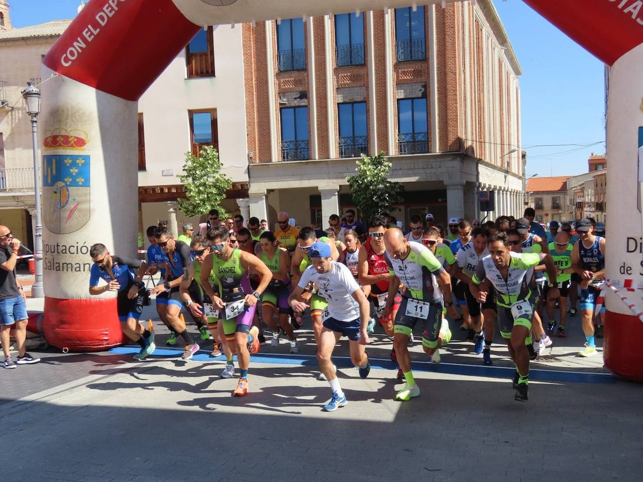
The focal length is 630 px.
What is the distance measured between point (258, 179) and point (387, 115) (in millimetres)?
6262

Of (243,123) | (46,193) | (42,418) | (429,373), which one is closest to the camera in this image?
(42,418)

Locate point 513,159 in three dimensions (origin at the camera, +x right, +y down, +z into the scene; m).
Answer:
(16.64, -7.09, 54.64)

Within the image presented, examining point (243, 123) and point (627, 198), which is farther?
point (243, 123)

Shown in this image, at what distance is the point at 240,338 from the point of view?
703 centimetres

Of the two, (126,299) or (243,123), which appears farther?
(243,123)

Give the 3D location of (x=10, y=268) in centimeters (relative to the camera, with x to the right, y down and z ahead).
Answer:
(-425, 38, 858)

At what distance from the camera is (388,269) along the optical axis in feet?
24.7

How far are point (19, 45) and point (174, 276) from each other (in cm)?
2461

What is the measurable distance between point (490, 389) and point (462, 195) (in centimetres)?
2076

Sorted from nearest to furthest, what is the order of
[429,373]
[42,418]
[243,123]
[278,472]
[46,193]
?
[278,472] → [42,418] → [429,373] → [46,193] → [243,123]

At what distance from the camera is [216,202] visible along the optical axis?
25036 millimetres

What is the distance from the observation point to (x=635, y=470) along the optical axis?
4.60m

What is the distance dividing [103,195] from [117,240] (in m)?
0.71

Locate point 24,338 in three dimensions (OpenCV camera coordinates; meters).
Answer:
(-4.25, 1.39, 8.99)

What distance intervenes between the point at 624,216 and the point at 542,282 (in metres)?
2.64

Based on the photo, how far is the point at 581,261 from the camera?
29.2 ft

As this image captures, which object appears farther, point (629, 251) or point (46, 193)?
point (46, 193)

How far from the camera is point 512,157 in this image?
5348 centimetres

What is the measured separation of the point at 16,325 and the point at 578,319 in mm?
9297

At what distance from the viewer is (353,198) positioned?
23352mm

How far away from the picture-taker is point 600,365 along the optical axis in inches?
308

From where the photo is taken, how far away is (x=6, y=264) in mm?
8512
